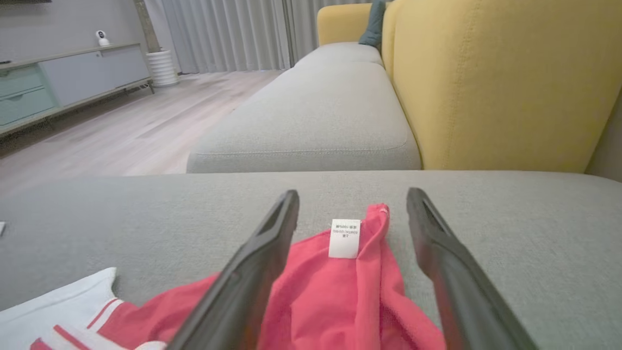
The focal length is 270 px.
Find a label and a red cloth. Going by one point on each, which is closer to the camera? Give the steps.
Label: pixel (344, 239), depth ≈ 23.0 cm
Red cloth: pixel (337, 296), depth ≈ 20.0 cm
Depths: 20.0 < 23.0
Answer: red cloth
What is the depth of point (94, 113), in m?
2.256
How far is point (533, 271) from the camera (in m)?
0.241
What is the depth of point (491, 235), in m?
0.280
